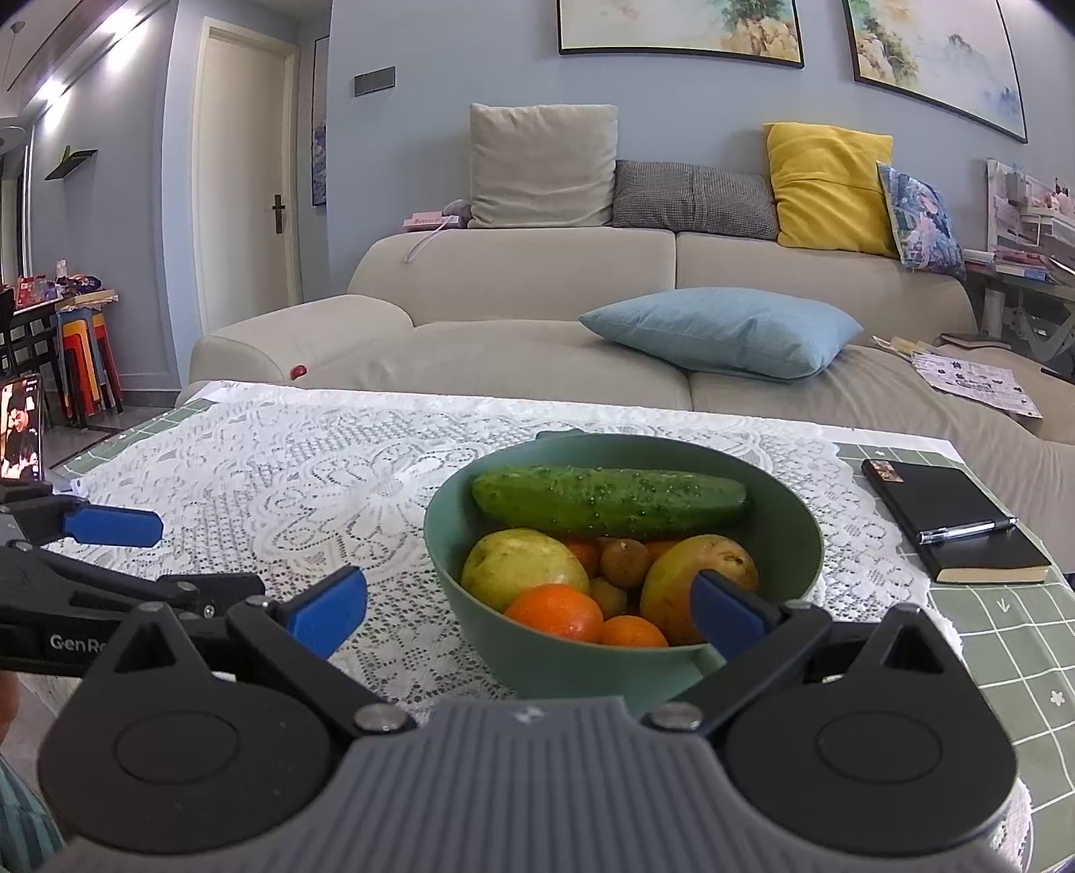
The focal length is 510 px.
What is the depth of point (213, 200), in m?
2.079
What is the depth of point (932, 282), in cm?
106.7
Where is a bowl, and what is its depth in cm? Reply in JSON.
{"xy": [778, 532], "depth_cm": 25.4}
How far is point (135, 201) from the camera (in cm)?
174.2
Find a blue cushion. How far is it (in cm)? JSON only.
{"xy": [770, 334], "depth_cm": 70.3}
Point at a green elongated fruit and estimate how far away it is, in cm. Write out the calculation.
Location: (565, 501)
Endpoints: (474, 497), (745, 508)
Span in pixels = sqrt((745 - 474)^2 + (508 - 497)^2) = 271 px
True span ≈ 15.6 cm
Depth = focal length * true span / span in pixels = 510 * 15.6 / 271 = 29.4 cm
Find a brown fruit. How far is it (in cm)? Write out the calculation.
Location: (625, 559)
Endpoints: (615, 585), (633, 540)
Span in pixels = sqrt((633 - 615)^2 + (585 - 540)^2) = 48 px
True span ≈ 2.7 cm
Depth = focal length * true span / span in pixels = 510 * 2.7 / 48 = 28.7 cm
